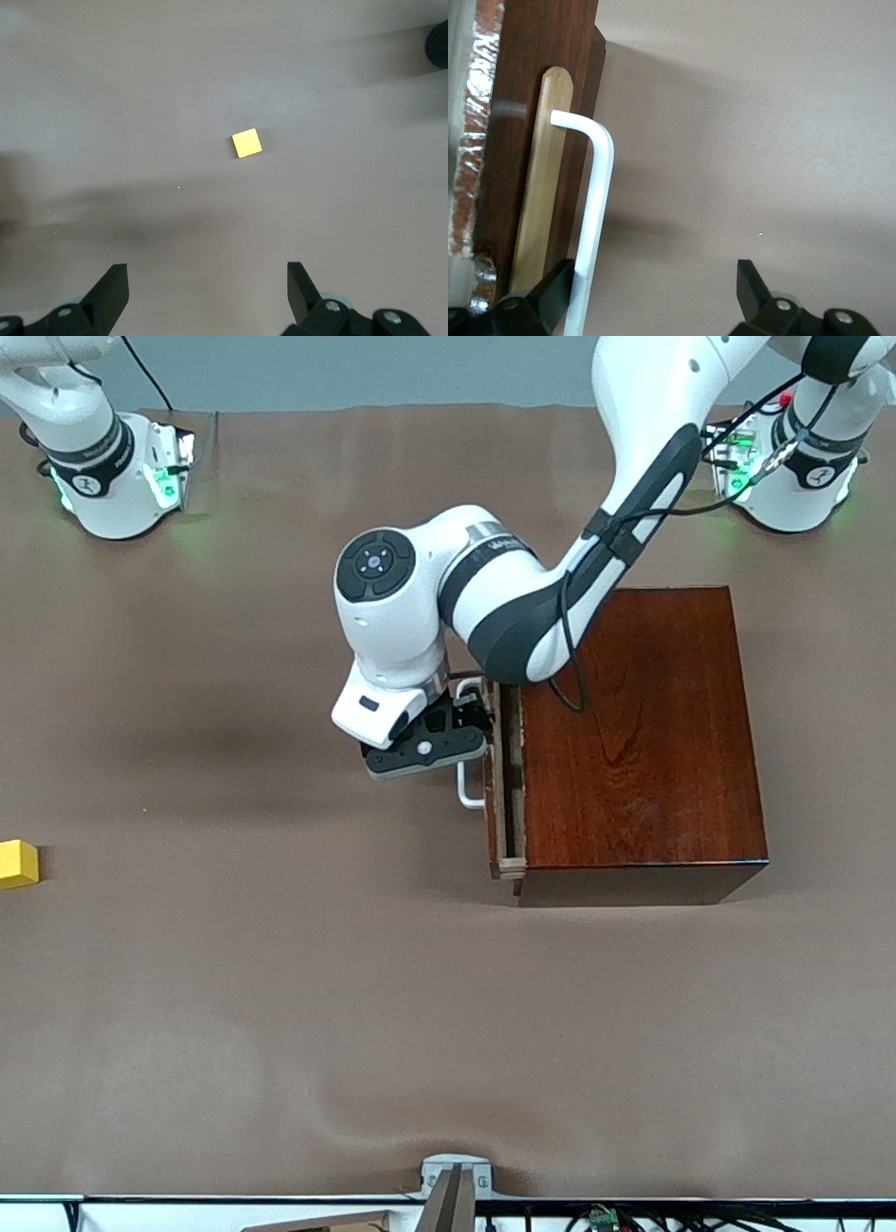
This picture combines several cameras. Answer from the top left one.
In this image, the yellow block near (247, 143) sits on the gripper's right.
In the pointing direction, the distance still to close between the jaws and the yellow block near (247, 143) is 40 cm.
